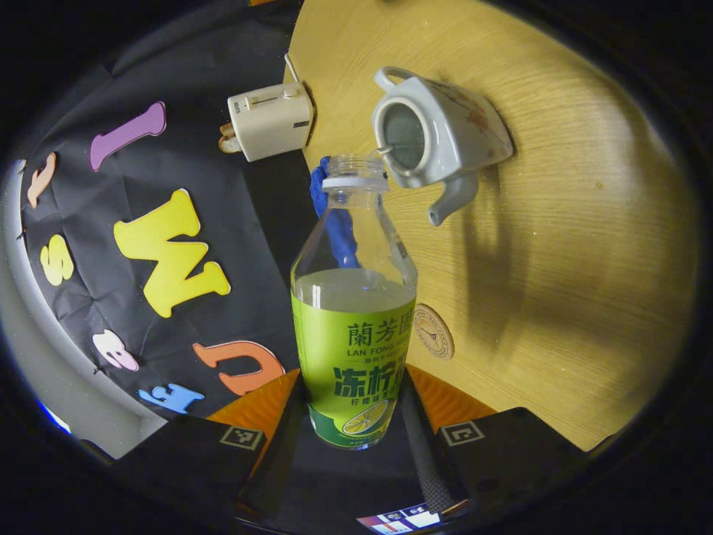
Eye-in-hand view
Depth order question: does the point at (314, 299) come after the coaster at (434, 333) going away from the camera?
no
whether the teapot at (439, 134) is farther from the viewer than the point at (353, 131)
no
How much distance separates the camera from the point at (506, 131), in cm?
approx. 10 centimetres
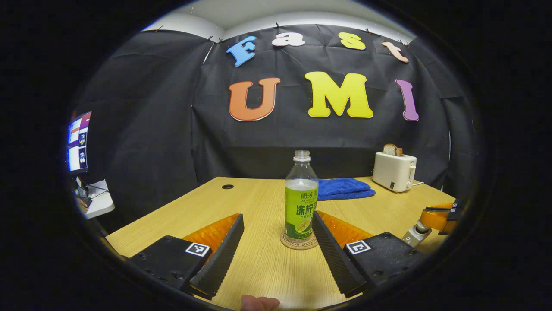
Depth order question: does the round coaster at (303, 245) come after the point at (355, 194) going away from the camera?
no
whether the blue towel at (343, 187) is farther from the viewer than the point at (299, 105)
no
How much distance separates the camera from the point at (217, 236), in cm?
approx. 9 centimetres
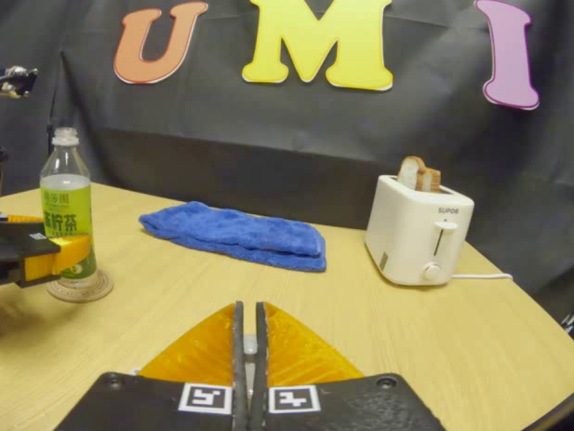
Depth order question: does the white toaster at (421, 233) come after the bottle at (66, 206) going away from the camera?
yes
whether the point at (269, 238) is farther from the viewer than the wooden table at (401, 354)
yes
How much distance separates the camera from the coaster at (80, 294), in cm?
approx. 29 centimetres
